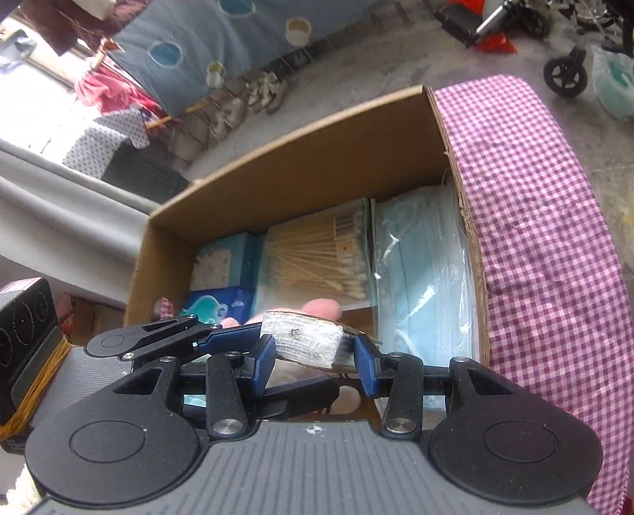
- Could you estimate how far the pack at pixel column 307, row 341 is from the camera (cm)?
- 13.6 cm
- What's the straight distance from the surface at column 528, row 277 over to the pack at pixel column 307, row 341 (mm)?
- 181 mm
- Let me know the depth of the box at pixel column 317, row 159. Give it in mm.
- 232 mm
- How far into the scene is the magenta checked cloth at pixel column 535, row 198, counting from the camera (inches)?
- 7.8 in
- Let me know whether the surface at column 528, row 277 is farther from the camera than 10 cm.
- yes
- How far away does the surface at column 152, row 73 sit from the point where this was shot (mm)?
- 1266 mm
